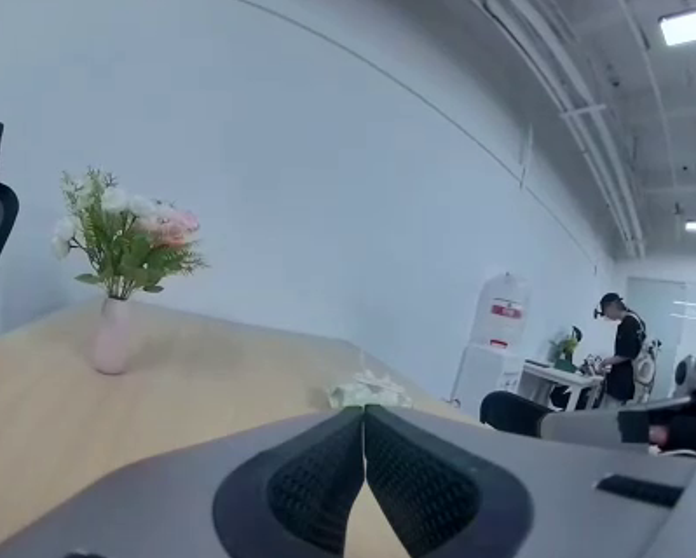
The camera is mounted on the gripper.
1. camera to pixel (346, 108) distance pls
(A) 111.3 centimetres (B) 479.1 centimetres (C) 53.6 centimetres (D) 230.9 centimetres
A
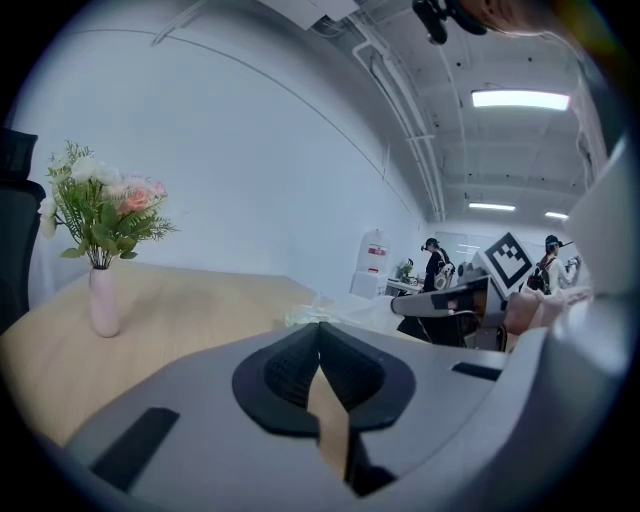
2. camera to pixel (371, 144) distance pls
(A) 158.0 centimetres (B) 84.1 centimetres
A
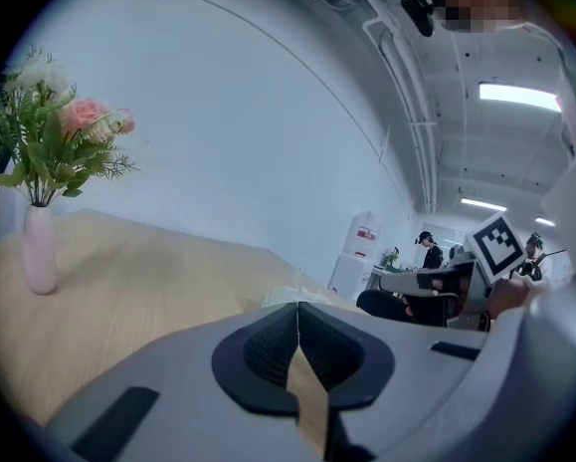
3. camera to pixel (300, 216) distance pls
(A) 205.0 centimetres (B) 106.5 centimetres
B
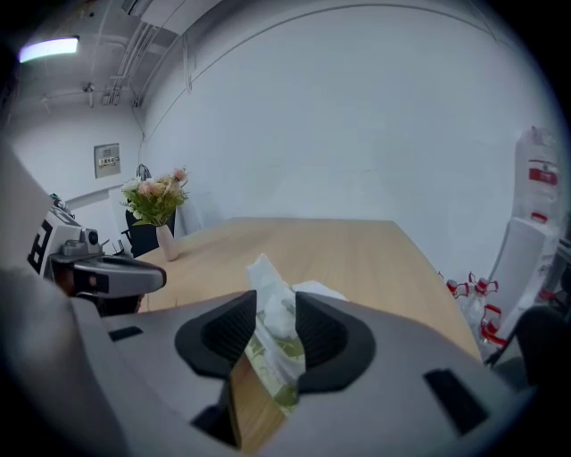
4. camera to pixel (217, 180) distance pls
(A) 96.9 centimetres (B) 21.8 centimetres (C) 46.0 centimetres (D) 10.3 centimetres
A
